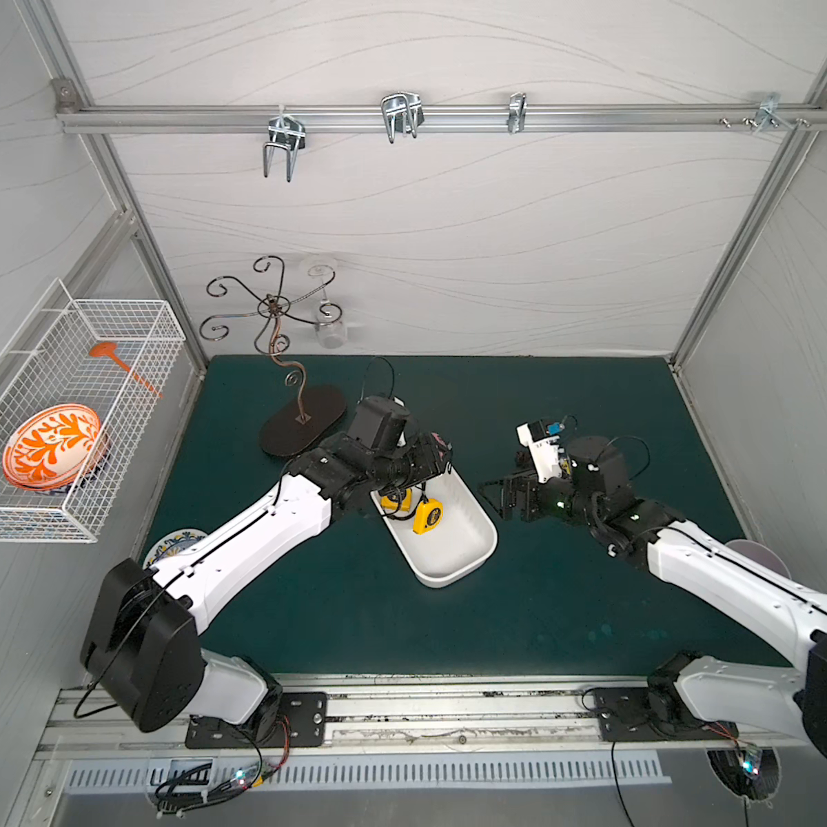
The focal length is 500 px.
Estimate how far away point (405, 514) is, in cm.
95.7
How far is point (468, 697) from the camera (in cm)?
77.4
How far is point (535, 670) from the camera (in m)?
0.794
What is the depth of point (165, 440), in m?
1.113
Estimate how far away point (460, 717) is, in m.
0.760
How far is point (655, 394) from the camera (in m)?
1.195
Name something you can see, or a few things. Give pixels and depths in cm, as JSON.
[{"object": "metal hook", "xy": [403, 111], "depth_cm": 78.2}, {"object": "white wire basket", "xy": [48, 439], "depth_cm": 64.7}, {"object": "metal bracket", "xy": [767, 115], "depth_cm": 78.5}, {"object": "aluminium top rail", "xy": [74, 116], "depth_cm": 78.0}, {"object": "metal hook", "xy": [287, 132], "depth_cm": 79.6}, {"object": "copper wire stand", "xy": [321, 408], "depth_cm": 108.8}]
